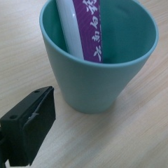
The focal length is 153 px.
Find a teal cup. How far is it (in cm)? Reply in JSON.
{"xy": [98, 66], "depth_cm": 8.9}
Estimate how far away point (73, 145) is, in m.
0.160
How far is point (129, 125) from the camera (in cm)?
18.1
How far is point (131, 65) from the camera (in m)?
0.094
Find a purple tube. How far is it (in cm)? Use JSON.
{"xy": [88, 29], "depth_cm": 12.3}
